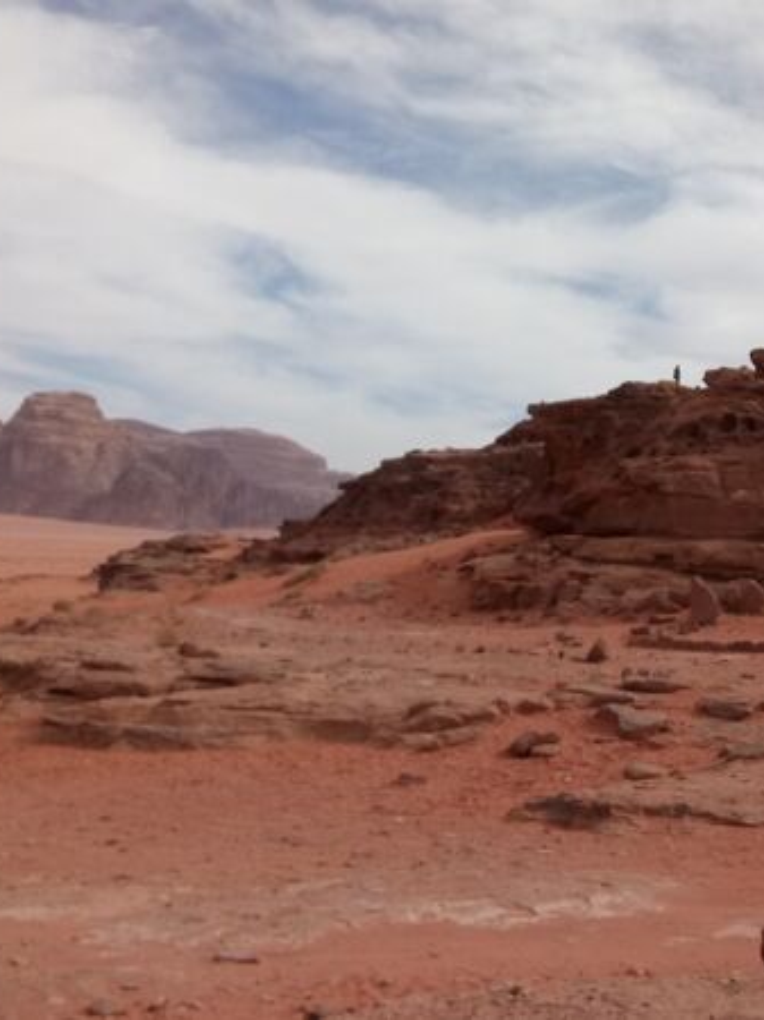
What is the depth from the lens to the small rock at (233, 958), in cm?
665.6
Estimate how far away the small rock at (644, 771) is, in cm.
1118.0
